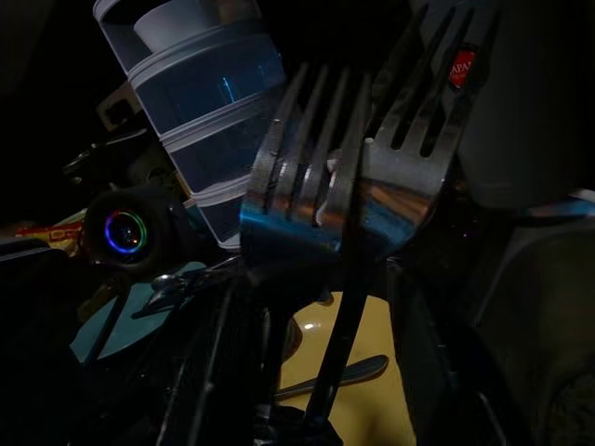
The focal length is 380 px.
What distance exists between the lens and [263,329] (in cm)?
9.4

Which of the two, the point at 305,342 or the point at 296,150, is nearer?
the point at 296,150

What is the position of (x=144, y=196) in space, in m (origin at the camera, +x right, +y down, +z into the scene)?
(-0.244, -0.029, 0.595)

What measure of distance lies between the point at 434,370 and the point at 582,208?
398 millimetres

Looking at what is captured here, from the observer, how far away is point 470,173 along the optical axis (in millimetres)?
407

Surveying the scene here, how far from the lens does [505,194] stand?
0.388 meters

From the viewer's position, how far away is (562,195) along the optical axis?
1.234 feet

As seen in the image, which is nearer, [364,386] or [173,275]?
[364,386]

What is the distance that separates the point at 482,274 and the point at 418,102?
0.295 metres

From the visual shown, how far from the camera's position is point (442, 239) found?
39.3 cm

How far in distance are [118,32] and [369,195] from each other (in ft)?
1.892

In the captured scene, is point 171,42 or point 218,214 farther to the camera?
point 218,214

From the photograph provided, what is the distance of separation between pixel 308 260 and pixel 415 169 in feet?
0.117

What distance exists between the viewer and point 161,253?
1.962 ft

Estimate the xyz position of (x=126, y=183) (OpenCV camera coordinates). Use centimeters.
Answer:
(-34.8, -6.3, 76.0)

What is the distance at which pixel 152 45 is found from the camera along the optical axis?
533mm

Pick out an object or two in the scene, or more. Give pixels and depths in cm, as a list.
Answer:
- forks [345, 177]: 9.4 cm

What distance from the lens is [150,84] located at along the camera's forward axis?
536 mm
